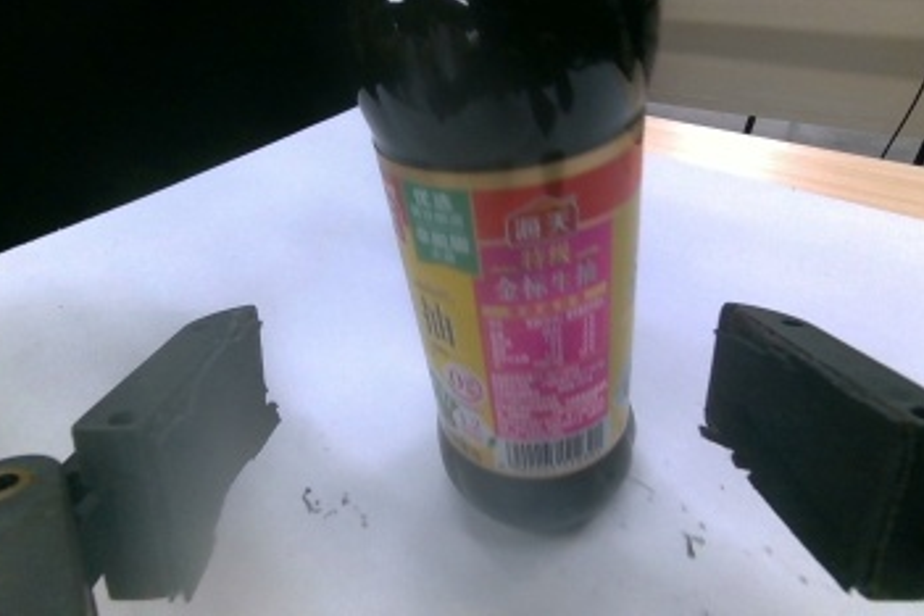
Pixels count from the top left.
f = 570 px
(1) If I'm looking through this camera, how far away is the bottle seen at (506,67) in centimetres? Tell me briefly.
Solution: Close to 10.1 cm.
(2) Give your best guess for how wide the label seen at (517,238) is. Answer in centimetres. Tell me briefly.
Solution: I'd say 5.3 cm.
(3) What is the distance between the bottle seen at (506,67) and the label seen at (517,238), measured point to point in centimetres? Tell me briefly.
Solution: Somewhere around 3.5 cm.
